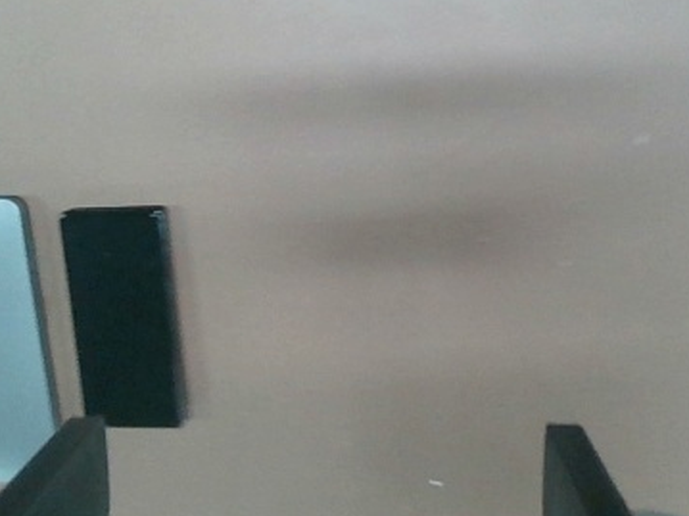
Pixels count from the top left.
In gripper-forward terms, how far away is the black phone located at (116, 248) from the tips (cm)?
33.4 cm.
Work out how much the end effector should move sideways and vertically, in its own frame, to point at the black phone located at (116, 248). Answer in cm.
16.5 cm left, 3.2 cm down.
